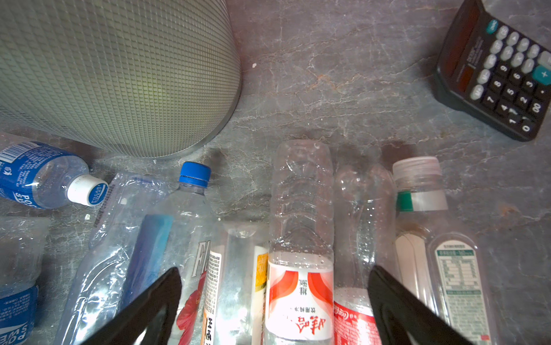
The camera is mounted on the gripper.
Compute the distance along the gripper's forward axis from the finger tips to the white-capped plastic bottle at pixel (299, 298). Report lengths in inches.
1.3

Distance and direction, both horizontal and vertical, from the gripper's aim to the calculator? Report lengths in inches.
right by 10.2 / up by 3.1

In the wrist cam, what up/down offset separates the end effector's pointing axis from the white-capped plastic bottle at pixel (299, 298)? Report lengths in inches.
down by 2.7

